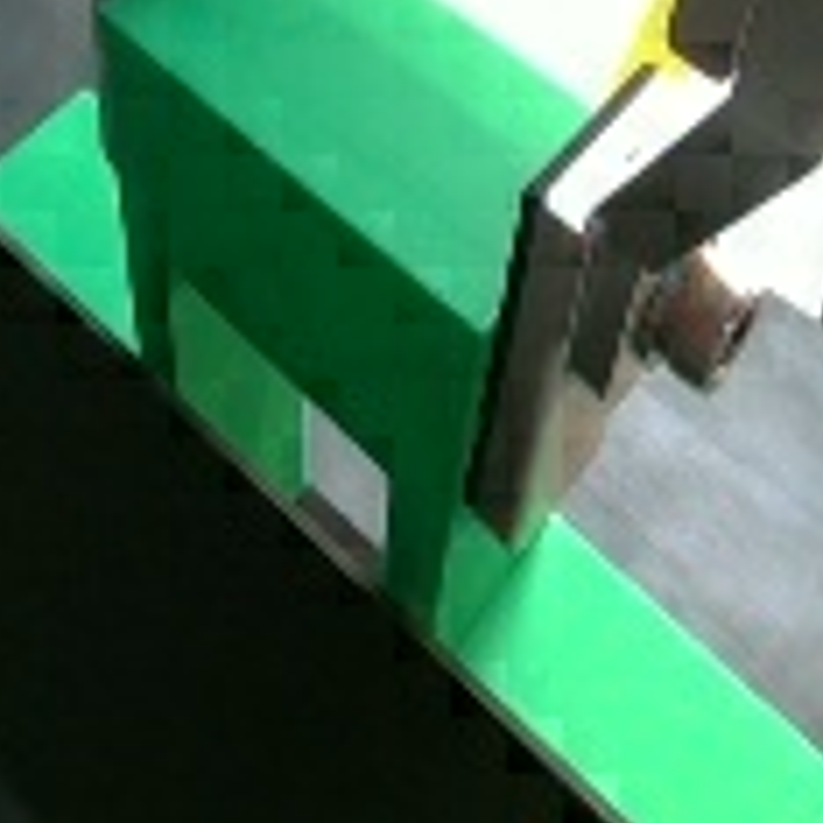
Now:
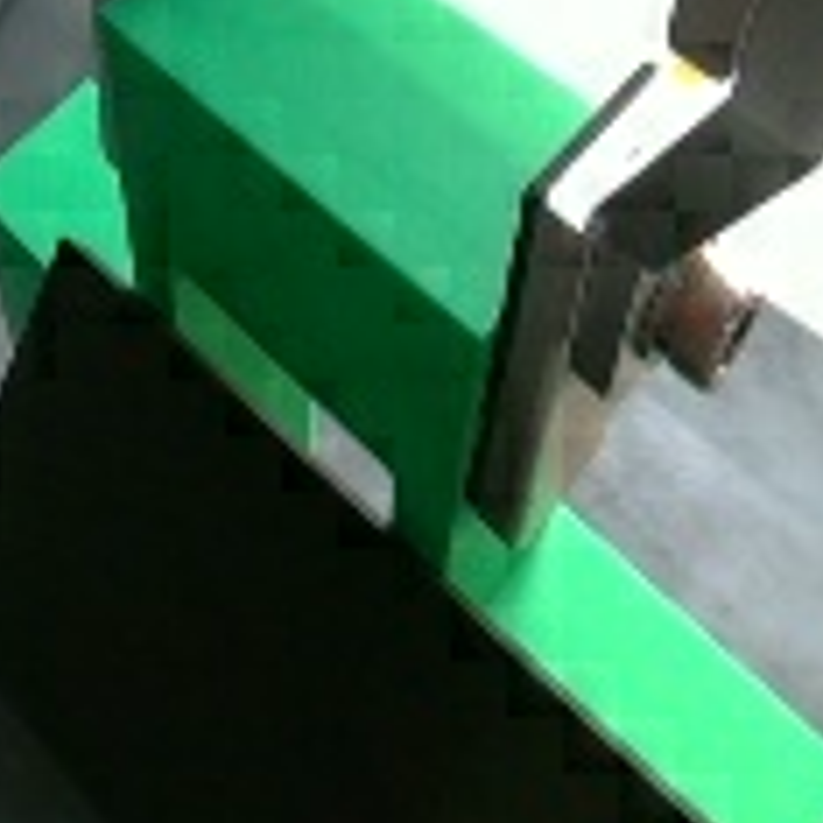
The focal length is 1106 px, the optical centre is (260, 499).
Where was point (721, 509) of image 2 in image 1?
[678, 472]
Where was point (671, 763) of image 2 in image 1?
[562, 713]
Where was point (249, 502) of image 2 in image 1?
[138, 462]
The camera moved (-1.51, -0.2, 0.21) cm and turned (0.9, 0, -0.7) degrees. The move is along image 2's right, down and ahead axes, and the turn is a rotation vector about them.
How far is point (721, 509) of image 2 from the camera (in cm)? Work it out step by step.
In image 1: (678, 472)
Lens distortion: small
Corrected for the turn = (678, 472) rotated by (-0.9, 0, 0.7) degrees = (678, 494)
Shift in x = 678 - 721 = -43 px
Pixels from centre = 678 - 260 = 418 px
Depth = (focal length × move right - pixels from centre × move ahead) / shift = (1106 × (-1.51) - 418 × 0.21) / (-43) = (-1670.06 - 87.78) / (-43) = -1757.84 / (-43) = 40.9 cm
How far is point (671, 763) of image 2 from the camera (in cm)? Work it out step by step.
In image 1: (562, 713)
Lens distortion: small, but non-square pixels can throw off triangulation
Estimated depth ≈ 15.4 cm
